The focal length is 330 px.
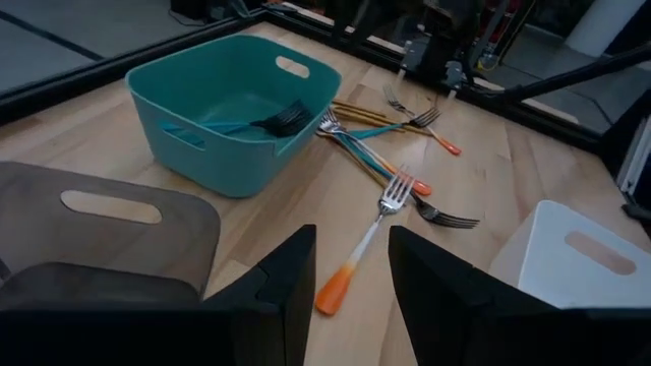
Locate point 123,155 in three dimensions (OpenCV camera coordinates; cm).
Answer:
(-19.7, -3.0, 31.6)

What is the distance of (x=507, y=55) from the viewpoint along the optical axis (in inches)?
166.28

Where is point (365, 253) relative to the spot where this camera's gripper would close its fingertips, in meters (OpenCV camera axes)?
(0.025, 0.044, 0.198)

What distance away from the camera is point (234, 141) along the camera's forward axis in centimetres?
25.0

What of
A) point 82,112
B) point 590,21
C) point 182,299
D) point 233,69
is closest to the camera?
point 182,299

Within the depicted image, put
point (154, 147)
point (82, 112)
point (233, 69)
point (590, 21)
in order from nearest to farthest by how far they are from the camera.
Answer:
point (154, 147)
point (82, 112)
point (233, 69)
point (590, 21)

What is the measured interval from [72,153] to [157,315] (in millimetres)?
347

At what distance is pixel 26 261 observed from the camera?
21.7 centimetres

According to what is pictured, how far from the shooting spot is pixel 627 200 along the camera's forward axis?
533 mm

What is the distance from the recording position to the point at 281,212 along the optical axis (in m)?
0.316

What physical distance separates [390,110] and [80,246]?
449 mm

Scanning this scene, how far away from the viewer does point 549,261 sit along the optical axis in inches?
12.72

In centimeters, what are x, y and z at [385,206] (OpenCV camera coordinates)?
(6.2, 2.2, 35.7)

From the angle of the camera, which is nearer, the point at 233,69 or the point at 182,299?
the point at 182,299

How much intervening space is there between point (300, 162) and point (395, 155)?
0.139 meters

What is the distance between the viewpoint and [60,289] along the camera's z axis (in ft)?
0.705

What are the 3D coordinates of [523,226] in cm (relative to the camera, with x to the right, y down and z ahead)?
(17.8, 3.6, 29.7)

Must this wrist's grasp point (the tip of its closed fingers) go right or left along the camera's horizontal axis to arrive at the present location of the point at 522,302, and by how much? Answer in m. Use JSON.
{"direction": "right", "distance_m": 0.025}

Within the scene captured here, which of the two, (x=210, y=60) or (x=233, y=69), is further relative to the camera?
(x=233, y=69)

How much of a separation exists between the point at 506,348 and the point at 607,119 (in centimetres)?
466.3

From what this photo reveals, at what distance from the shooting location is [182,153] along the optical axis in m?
0.284

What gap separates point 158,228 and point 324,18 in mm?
691

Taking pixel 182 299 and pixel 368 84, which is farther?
pixel 368 84

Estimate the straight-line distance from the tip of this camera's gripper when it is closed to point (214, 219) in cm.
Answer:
11.7

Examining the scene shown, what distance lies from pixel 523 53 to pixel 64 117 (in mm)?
5481

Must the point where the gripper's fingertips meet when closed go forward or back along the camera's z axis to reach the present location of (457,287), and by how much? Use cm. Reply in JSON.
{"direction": "back", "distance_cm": 4.4}

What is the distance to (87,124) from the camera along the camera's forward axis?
0.333m
